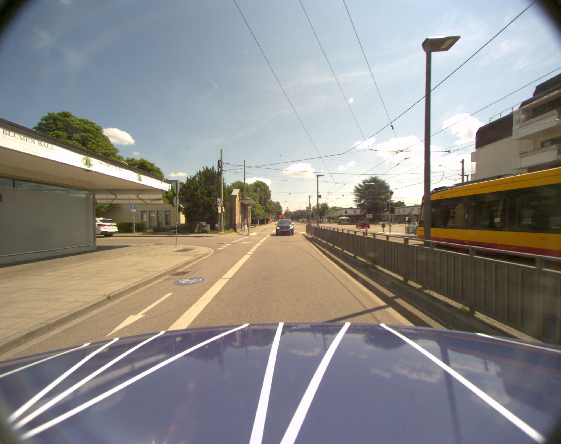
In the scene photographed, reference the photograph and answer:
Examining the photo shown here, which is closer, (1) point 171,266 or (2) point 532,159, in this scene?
(1) point 171,266

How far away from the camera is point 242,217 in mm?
27899

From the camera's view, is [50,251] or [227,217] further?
[227,217]

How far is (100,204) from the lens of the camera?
11.1 metres

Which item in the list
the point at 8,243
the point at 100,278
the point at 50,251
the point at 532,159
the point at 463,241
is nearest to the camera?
the point at 100,278

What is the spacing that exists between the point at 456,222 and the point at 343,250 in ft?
21.9

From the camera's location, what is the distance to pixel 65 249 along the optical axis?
25.2ft

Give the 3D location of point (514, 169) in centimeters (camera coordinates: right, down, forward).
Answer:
(2167, -510, 1831)

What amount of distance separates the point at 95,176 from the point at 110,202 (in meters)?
5.55

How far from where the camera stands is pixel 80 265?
6698mm

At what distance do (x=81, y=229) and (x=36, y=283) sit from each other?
166 inches

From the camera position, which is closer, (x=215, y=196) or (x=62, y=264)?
(x=62, y=264)

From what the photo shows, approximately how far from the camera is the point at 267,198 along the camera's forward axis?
63.0m

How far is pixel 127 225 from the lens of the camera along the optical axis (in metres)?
19.8

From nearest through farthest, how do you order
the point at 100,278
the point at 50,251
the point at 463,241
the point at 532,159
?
1. the point at 100,278
2. the point at 50,251
3. the point at 463,241
4. the point at 532,159

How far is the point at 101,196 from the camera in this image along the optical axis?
1094 cm

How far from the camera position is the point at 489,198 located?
8.22 metres

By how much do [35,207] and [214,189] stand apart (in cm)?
1412

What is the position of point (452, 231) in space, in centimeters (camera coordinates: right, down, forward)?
(861, 36, 992)

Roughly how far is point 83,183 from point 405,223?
261 ft

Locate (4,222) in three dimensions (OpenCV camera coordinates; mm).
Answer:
(-8448, -53, 6001)

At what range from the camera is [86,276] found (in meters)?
5.54

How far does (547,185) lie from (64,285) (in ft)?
47.2
